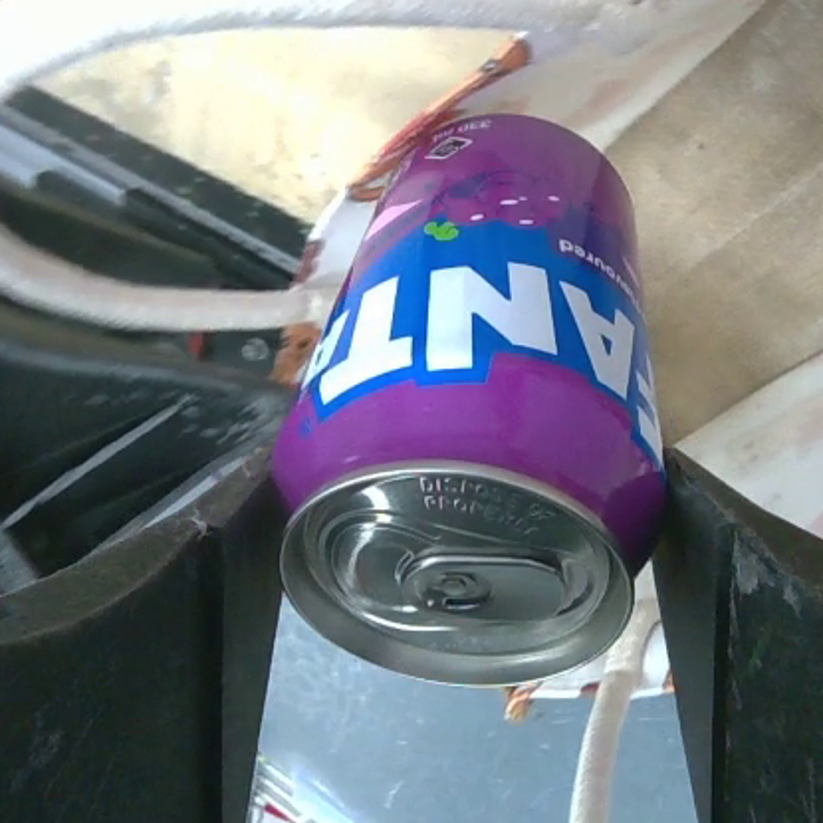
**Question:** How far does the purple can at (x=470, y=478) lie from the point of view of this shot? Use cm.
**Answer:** 10.1 cm

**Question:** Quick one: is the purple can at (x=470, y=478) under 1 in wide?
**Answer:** No

